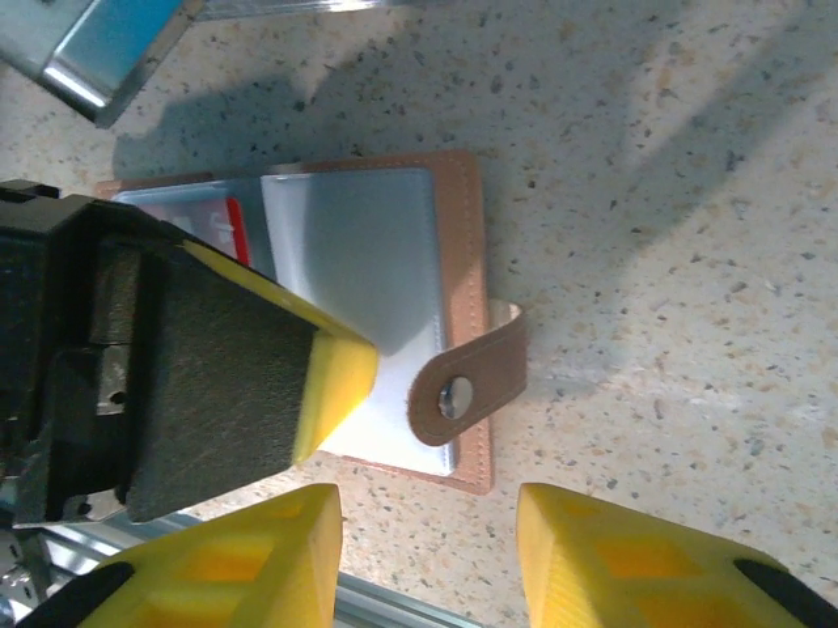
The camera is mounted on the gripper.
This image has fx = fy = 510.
Need the left-right offset of the reddish credit card wrt the fingertips. Round it.

7 cm left

From the fingertips, how far forward (along the gripper axis) is the reddish credit card? Round it.

10 cm

